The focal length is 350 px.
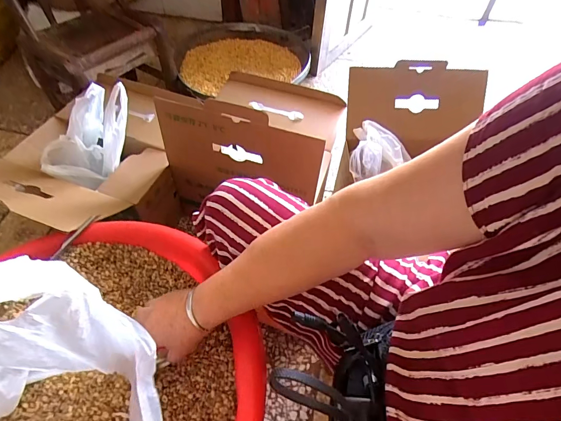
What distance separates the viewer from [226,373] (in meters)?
0.506

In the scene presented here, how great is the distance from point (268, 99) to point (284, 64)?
56.5 cm

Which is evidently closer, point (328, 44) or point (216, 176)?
point (216, 176)

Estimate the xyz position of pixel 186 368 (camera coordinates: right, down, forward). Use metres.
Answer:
(-0.142, 0.240, 0.527)

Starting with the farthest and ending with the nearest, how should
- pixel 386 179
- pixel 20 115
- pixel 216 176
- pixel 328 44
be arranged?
pixel 328 44
pixel 20 115
pixel 216 176
pixel 386 179

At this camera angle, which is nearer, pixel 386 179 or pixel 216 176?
pixel 386 179

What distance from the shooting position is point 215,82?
4.937 feet

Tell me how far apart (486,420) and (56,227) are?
687 millimetres

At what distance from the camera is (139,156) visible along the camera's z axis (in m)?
0.930

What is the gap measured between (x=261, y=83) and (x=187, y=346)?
2.759 ft

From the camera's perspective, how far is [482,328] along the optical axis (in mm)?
249

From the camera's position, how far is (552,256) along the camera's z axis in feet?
0.736

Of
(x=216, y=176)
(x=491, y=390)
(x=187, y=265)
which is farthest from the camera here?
(x=216, y=176)

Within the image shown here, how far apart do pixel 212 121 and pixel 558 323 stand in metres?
0.674

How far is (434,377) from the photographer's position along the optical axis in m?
0.296

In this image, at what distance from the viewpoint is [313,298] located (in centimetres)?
45.7

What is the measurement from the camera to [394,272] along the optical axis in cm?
44.1

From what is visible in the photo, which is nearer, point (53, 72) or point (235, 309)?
point (235, 309)

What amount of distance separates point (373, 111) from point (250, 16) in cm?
122.8

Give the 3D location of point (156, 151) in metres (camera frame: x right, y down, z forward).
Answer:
(-0.328, -0.156, 0.924)

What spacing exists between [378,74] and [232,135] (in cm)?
42.9

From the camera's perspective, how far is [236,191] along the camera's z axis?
0.457 m

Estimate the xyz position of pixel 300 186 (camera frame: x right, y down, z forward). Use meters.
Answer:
(0.044, -0.053, 0.787)
